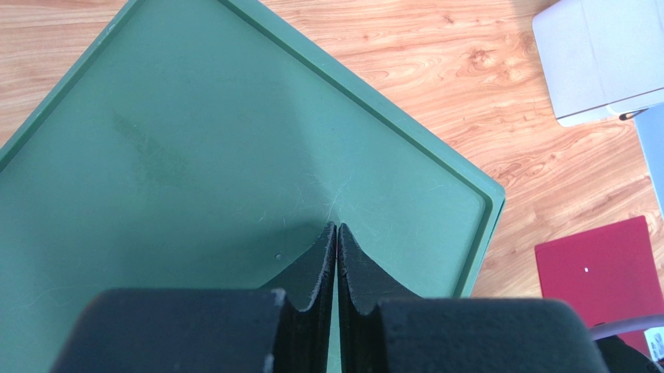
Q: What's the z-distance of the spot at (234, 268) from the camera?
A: 13.3 centimeters.
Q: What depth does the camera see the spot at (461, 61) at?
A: 48.7 centimeters.
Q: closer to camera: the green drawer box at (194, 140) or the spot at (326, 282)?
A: The spot at (326, 282).
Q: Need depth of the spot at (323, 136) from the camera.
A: 15.3 centimeters.
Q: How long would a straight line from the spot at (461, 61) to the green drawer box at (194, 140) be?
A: 45.8 centimeters.
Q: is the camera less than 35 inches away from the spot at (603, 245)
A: Yes.
